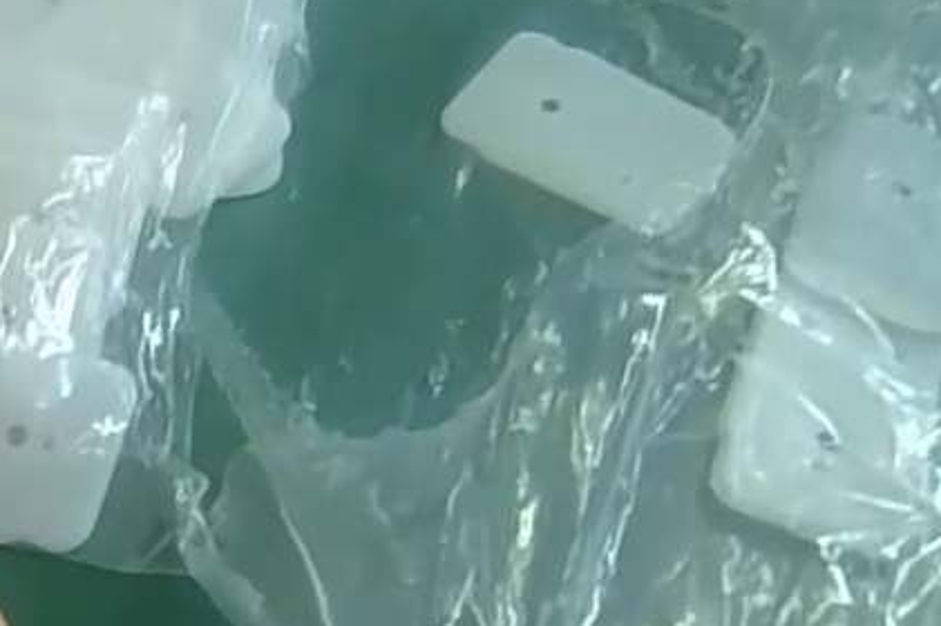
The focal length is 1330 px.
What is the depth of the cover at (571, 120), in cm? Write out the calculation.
Edges: (473, 75), (708, 192)
True span ≈ 6.6 cm
Span in pixels = √((708 - 473)² + (192 - 75)²) = 263 px
Depth = focal length · true span / span in pixels = 1330 · 6.6 / 263 = 33.4 cm
